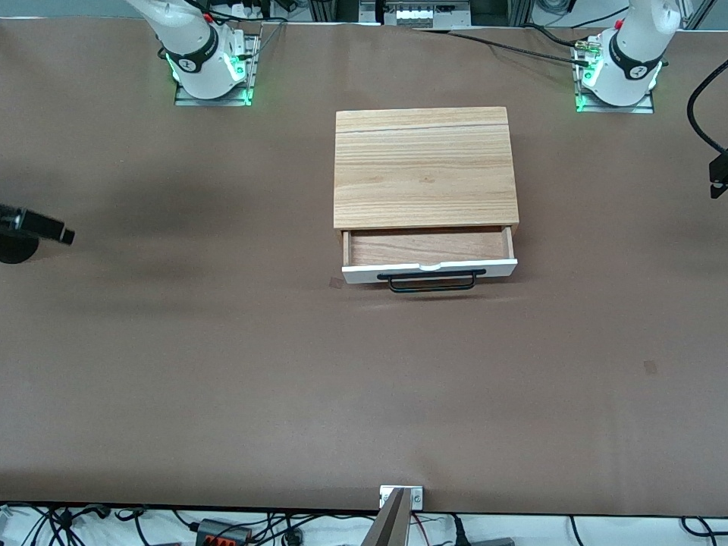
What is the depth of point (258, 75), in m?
1.297
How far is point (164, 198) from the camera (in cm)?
118.0
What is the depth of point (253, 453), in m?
0.995
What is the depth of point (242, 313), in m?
1.088
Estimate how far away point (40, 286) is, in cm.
110.9
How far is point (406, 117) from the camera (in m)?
0.996
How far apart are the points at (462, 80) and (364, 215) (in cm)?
56.8
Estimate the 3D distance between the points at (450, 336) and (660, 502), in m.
0.519
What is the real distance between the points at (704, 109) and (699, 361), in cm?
65.2
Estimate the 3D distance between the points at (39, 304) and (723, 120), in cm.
168.1
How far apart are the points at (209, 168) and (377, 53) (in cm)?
52.8
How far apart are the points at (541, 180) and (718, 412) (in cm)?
62.4
